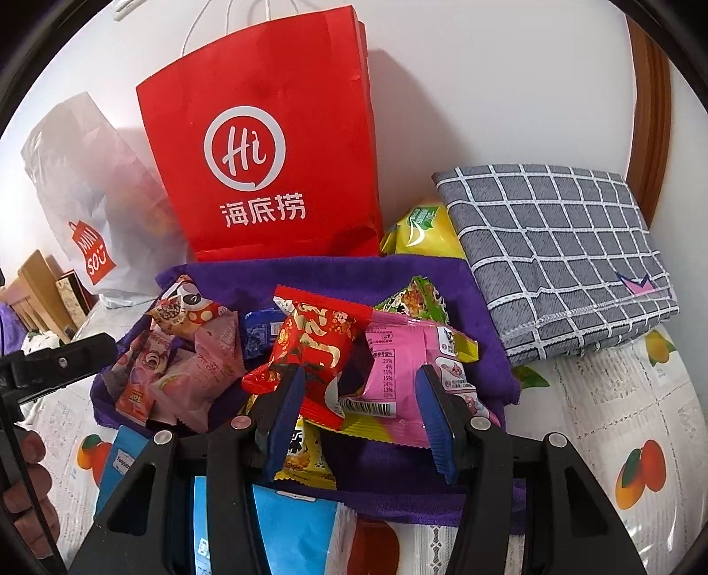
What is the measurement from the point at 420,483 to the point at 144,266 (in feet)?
1.20

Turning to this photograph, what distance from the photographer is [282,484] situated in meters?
0.11

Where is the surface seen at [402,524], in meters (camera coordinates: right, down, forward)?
(0.025, 0.132, 0.120)

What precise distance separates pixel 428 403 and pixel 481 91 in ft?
1.15

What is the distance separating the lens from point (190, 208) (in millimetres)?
243

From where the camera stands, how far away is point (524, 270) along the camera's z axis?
21.0cm

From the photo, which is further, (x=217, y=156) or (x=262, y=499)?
(x=217, y=156)

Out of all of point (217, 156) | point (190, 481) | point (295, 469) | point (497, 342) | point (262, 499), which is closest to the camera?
point (190, 481)

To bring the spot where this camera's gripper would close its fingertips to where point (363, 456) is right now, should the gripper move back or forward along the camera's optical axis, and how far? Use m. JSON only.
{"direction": "forward", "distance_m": 0.025}

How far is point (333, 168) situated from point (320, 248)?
0.273ft

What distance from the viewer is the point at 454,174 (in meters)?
0.28

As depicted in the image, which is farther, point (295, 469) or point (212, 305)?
point (212, 305)

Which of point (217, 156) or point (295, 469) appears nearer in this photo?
point (295, 469)

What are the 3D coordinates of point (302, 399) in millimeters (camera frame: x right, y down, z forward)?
(-23, 40, 105)

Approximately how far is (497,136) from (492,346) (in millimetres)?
280

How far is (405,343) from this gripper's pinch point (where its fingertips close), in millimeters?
27

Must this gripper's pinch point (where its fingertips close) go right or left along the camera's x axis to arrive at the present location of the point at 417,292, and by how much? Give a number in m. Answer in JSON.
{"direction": "right", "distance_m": 0.037}

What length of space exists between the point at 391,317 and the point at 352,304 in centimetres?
2.3

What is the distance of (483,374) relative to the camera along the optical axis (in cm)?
15.5

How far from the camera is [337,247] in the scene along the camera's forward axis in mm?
266

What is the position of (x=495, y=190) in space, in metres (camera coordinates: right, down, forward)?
(0.151, -0.123, 0.260)

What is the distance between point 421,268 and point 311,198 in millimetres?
119

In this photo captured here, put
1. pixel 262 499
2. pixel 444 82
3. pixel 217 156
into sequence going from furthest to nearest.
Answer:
1. pixel 444 82
2. pixel 217 156
3. pixel 262 499

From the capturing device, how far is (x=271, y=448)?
0.07 meters

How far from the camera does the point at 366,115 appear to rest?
0.18 m

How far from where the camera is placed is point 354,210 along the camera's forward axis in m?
0.24

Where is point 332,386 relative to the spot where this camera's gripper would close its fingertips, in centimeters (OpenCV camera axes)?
(-1.4, 0.5, -0.1)
